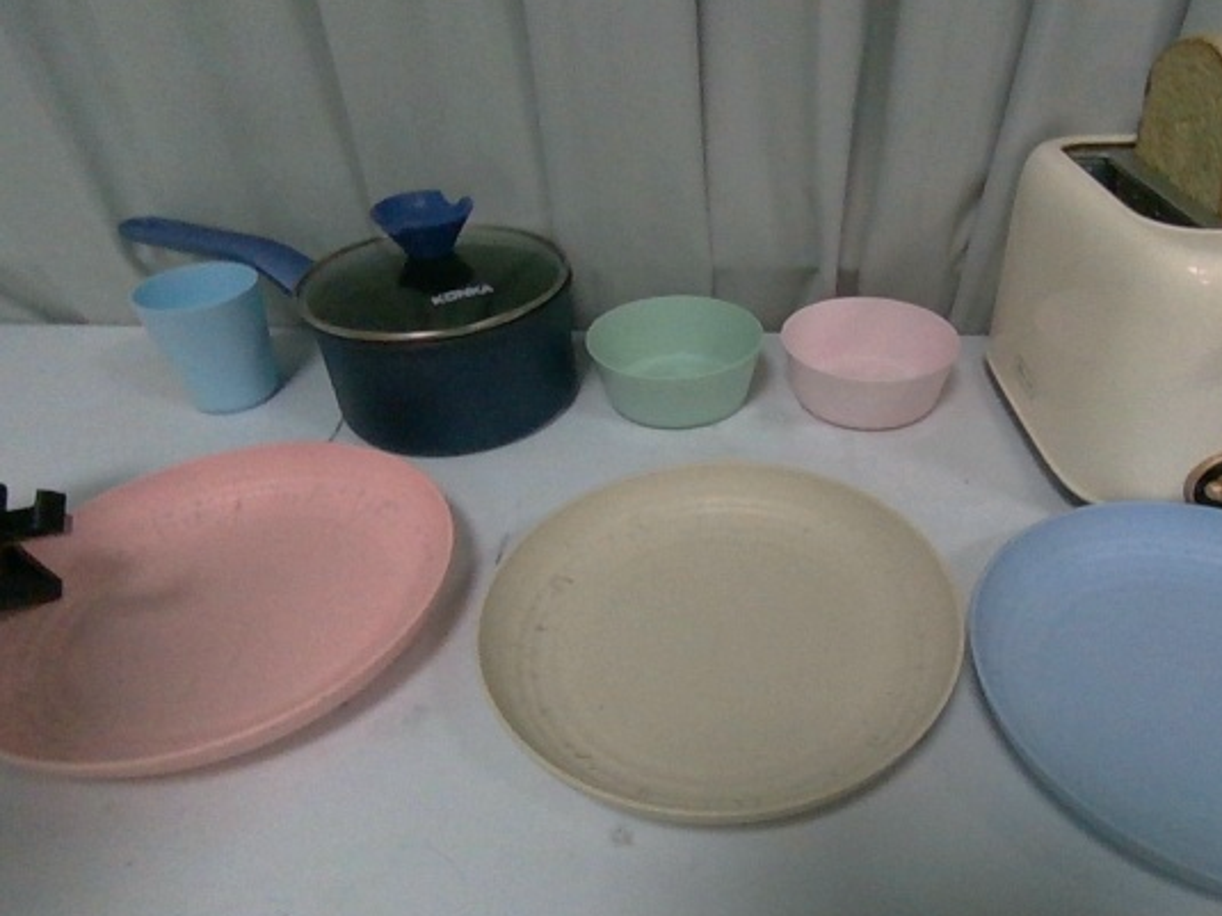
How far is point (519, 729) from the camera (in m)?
0.372
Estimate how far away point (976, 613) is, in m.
0.415
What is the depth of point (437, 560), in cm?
46.0
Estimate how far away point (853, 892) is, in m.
0.349
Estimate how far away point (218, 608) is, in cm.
45.4
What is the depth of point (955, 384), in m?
0.627
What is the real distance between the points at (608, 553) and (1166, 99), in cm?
41.6
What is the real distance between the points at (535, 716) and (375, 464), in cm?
20.4
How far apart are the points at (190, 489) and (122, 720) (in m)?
0.147
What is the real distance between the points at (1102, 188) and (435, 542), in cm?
44.1
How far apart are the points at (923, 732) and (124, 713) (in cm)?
35.4
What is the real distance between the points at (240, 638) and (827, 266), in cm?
43.6
